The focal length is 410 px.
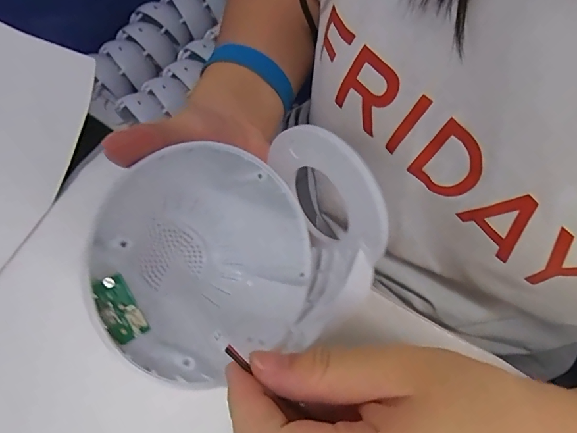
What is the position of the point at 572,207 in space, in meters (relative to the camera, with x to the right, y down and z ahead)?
(0.136, -0.004, 0.190)

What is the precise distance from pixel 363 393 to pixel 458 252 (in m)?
0.15

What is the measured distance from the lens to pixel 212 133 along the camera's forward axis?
22.9 centimetres

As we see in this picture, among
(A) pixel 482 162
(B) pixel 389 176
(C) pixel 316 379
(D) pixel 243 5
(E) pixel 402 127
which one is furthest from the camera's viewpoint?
(D) pixel 243 5

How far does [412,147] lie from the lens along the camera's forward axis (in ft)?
0.79

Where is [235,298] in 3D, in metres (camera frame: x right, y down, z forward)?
(-0.030, 0.046, 0.235)

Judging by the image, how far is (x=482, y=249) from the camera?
0.782 ft

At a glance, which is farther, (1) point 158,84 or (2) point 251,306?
(1) point 158,84

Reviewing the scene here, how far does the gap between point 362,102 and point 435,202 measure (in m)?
0.07

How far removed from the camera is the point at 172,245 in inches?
9.32

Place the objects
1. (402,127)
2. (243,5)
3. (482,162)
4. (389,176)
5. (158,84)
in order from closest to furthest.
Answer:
1. (482,162)
2. (402,127)
3. (389,176)
4. (243,5)
5. (158,84)

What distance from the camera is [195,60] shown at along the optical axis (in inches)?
29.07

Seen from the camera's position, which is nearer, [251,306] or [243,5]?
[251,306]

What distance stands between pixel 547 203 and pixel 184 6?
2.498 ft

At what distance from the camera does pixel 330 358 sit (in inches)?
5.82

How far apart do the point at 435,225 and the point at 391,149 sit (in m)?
0.06

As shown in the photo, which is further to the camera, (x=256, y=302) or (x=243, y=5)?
(x=243, y=5)

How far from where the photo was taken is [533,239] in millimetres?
210

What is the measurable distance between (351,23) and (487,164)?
10.8cm

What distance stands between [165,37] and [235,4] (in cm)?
50.8

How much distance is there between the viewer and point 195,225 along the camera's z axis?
240mm

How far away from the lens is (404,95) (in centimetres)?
22.6

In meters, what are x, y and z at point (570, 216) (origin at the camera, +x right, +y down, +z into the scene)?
(0.136, 0.000, 0.192)
